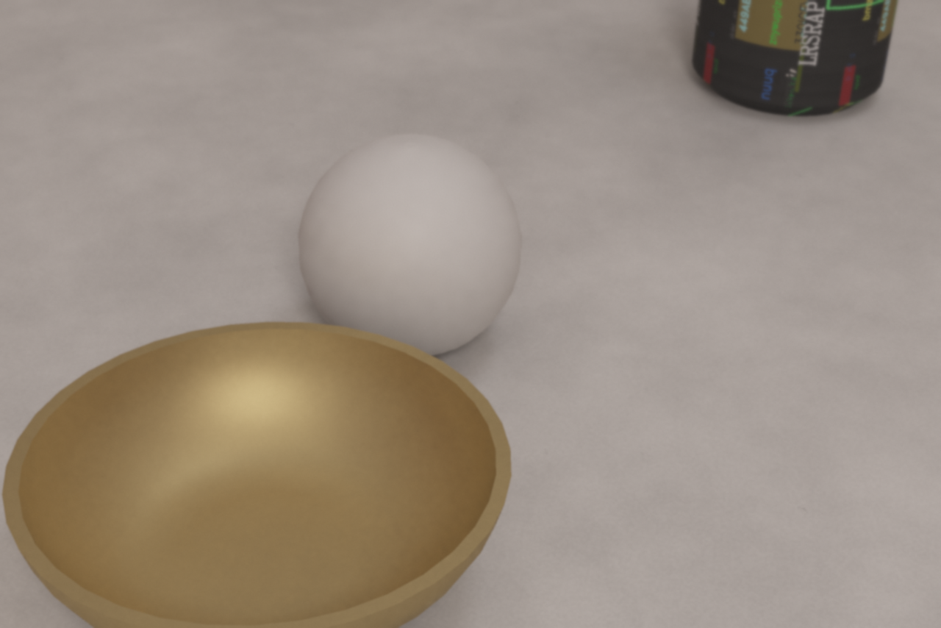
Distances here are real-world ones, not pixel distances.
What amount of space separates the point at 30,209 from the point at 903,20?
1.106ft

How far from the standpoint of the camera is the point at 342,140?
1.553 feet

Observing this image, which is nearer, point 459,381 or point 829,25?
point 459,381

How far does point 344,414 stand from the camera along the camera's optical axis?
329 mm

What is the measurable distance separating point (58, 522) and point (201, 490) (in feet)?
0.118

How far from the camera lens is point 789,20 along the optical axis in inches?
18.62

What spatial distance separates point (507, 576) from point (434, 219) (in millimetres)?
84

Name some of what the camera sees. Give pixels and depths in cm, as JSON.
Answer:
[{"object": "bowl", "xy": [258, 482], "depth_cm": 32.2}]

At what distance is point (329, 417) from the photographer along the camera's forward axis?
1.083ft

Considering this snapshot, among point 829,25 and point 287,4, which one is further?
point 287,4

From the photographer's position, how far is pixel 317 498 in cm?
31.8

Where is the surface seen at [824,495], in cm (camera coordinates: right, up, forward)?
(7.8, -4.0, 32.9)

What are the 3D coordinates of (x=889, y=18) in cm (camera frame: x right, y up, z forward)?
(13.7, 9.7, 48.6)

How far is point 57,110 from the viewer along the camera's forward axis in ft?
1.598

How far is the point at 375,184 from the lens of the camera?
34.0cm

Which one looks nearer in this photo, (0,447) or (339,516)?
(339,516)

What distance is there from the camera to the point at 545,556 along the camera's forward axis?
31.0cm

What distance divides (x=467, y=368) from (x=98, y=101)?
195 mm
